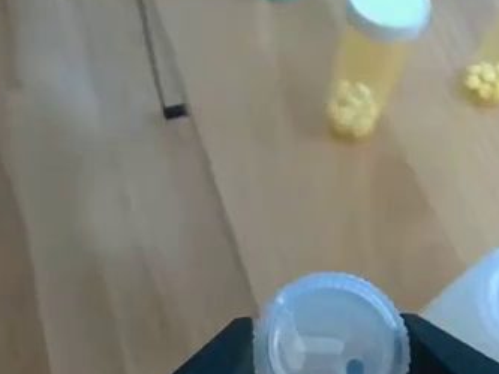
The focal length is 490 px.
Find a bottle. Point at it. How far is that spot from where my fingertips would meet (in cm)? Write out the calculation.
Where the fingertips would meet: at (330, 335), depth ≈ 10.9 cm
Bottle: at (388, 6), depth ≈ 15.2 cm
Forward = object depth - fingertip depth = 15.2 - 10.9 = 4.3 cm
Right of the fingertips ≈ 2.3 cm
Down from the fingertips ≈ -9.6 cm
Distance = √(forward² + right² + down²) = √(4.3² + 2.3² + (-9.6)²) = 10.8 cm
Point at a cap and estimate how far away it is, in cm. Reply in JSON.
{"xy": [331, 355], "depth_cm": 10.0}
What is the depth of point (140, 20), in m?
0.42
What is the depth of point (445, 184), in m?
0.20
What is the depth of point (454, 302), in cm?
13.3
